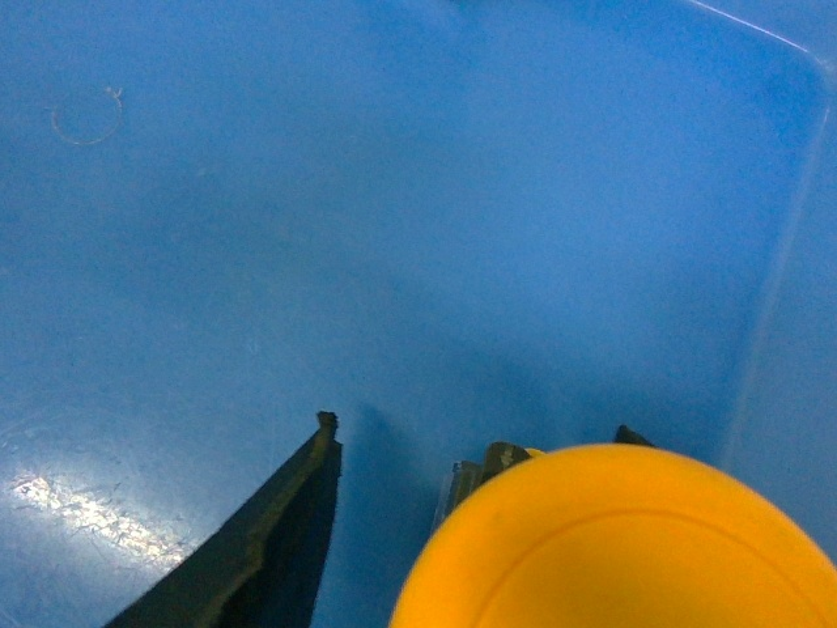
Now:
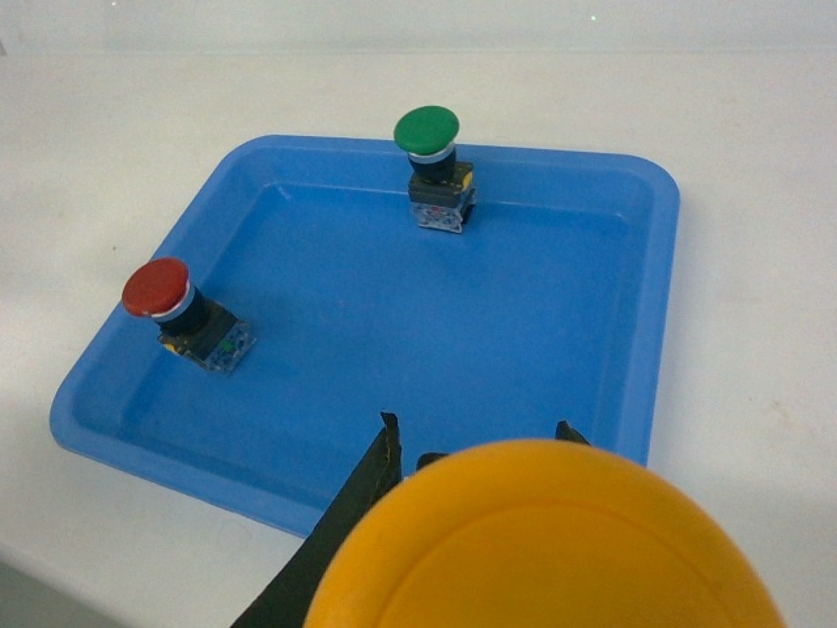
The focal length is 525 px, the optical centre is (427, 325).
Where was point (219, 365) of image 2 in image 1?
out of view
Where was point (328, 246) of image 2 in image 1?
out of view
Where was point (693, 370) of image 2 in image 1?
out of view
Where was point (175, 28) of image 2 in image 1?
out of view
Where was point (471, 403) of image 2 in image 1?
[402, 440]
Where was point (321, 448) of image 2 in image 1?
out of view
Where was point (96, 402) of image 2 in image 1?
out of view
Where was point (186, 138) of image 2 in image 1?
out of view
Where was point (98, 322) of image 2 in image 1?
out of view
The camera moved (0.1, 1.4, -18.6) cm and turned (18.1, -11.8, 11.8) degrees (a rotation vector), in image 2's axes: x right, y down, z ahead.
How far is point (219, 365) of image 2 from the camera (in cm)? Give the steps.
In image 1: out of view, so can't triangulate
Estimated depth ≈ 31.5 cm
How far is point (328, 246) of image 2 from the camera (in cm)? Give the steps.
In image 1: out of view, so can't triangulate
Estimated depth ≈ 36.9 cm
